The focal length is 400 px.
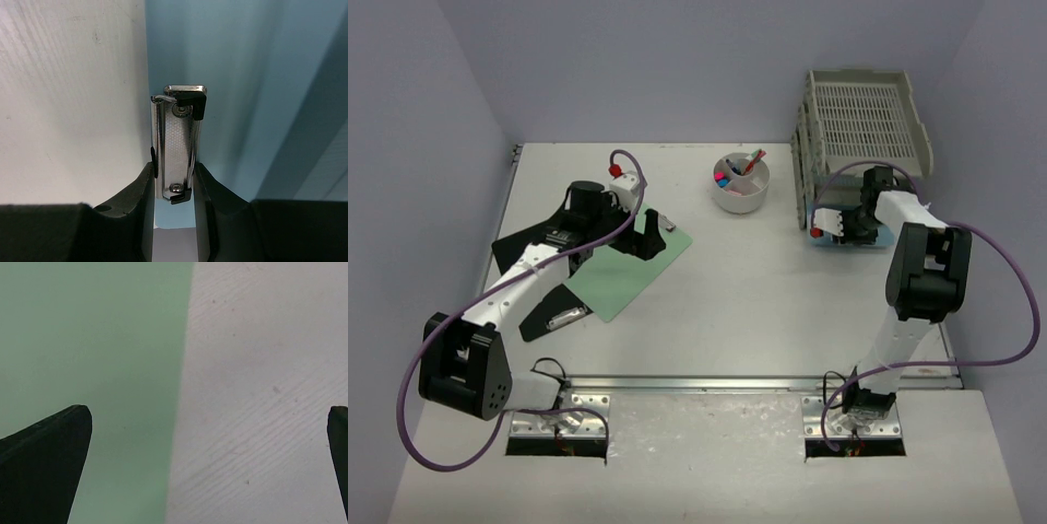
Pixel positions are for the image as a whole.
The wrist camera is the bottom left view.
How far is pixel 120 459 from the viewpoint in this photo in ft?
1.007

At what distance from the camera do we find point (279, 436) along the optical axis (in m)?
0.323

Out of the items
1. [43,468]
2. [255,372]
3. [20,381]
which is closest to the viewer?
[43,468]

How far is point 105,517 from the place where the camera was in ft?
1.000

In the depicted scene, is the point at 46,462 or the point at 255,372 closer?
the point at 46,462

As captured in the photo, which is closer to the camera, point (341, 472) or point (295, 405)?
point (341, 472)

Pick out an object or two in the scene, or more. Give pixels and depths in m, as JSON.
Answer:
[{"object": "green clipboard", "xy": [28, 345], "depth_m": 0.300}]

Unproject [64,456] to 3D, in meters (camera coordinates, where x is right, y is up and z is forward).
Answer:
(-0.035, -0.020, 0.133)

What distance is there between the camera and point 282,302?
0.325m

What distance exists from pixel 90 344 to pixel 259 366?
5.30 inches

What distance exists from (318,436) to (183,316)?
152mm

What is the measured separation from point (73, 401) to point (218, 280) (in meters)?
0.148

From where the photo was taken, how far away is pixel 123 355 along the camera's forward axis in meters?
0.308

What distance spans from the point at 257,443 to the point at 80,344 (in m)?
0.158

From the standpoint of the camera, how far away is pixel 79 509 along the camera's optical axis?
303 millimetres

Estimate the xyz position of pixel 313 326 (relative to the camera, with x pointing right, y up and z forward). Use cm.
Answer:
(12.0, 5.7, 32.8)

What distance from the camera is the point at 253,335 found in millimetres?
321

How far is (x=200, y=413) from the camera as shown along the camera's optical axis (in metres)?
0.315
